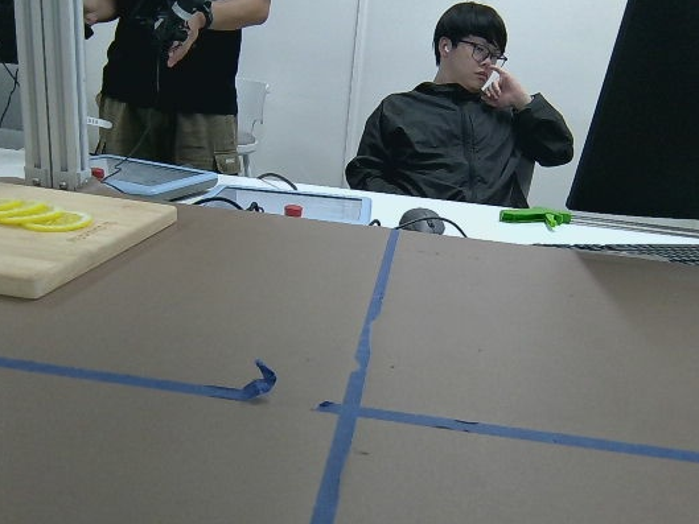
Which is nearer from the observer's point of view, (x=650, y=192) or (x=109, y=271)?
(x=109, y=271)

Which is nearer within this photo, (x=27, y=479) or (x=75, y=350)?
(x=27, y=479)

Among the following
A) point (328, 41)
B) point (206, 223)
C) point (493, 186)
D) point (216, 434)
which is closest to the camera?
point (216, 434)

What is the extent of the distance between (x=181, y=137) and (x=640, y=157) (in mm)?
1314

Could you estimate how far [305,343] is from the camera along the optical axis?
419 mm

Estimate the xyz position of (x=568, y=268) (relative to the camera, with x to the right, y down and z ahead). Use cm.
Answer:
(23.1, 0.7, 63.4)

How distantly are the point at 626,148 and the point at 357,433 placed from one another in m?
0.57

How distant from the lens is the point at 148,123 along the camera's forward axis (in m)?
1.72

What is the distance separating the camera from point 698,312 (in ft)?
1.79

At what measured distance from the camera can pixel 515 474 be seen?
299mm

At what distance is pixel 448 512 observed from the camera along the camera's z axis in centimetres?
27.0

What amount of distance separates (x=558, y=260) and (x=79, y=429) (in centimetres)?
51.4

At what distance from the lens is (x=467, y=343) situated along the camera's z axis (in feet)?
1.45

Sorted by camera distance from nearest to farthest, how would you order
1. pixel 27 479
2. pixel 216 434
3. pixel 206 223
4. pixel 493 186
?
pixel 27 479
pixel 216 434
pixel 206 223
pixel 493 186

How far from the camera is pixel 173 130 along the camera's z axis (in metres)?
1.73

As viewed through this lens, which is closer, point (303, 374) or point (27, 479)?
point (27, 479)

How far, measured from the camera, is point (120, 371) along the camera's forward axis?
363mm

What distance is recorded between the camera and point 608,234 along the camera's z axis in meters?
1.23

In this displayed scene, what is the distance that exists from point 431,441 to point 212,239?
366 mm

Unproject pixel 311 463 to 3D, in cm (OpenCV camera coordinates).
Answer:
(-1.8, 9.8, 29.5)

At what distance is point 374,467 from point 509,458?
0.237 feet

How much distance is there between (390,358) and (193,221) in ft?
1.15

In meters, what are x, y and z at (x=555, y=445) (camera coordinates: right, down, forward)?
(0.112, 0.100, 0.327)
